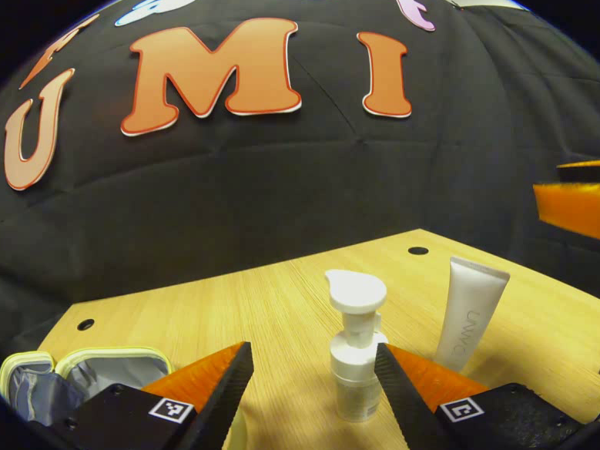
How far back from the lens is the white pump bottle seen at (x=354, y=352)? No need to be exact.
~15 cm.
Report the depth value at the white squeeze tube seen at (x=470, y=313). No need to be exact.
~17 cm.
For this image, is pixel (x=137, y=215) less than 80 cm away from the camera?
Yes.
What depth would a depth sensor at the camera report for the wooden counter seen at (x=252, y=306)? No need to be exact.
~47 cm.
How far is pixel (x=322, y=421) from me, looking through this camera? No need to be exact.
~19 cm.
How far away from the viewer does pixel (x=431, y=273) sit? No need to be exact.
~49 cm.
